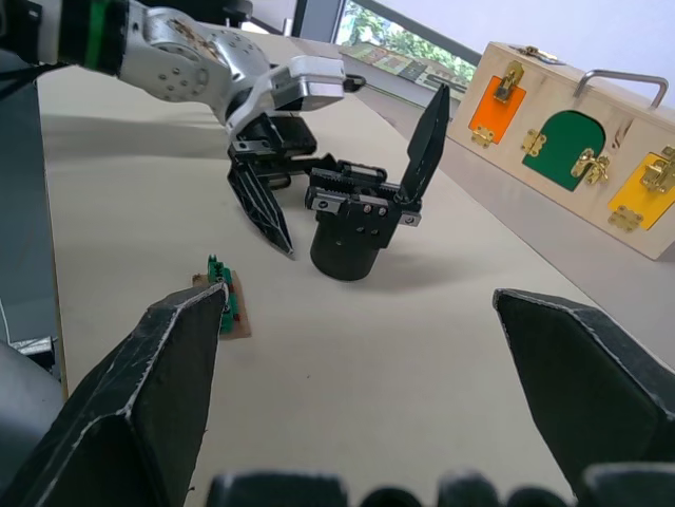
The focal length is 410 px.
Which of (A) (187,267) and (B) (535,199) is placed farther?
(B) (535,199)

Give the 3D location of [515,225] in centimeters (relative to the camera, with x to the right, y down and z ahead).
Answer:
(18.0, -3.1, 43.2)

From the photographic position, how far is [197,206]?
0.30 meters

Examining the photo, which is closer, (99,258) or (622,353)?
(622,353)

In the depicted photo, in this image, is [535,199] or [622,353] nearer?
[622,353]

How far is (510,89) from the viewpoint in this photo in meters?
0.52

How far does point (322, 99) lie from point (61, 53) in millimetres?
179

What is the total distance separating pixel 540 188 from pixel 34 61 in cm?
52.1

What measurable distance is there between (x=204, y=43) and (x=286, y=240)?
167mm

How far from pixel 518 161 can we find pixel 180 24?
417 mm

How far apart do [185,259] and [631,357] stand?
24.5cm

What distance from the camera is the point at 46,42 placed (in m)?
0.27

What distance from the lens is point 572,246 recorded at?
1.417 ft

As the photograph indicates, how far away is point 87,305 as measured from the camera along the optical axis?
21.7 cm

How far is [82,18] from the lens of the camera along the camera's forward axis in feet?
0.88

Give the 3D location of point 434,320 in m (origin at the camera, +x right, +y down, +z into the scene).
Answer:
(0.063, 0.045, 0.285)

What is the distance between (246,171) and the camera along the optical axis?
30.1cm

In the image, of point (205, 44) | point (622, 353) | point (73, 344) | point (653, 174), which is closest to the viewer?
point (622, 353)

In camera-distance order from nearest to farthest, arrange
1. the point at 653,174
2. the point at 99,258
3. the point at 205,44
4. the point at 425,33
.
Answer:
the point at 99,258, the point at 205,44, the point at 653,174, the point at 425,33

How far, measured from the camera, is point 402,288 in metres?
0.30

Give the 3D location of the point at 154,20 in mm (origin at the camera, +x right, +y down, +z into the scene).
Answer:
(-135, -168, 292)

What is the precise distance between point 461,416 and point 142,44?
319 mm

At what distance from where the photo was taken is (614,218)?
474mm
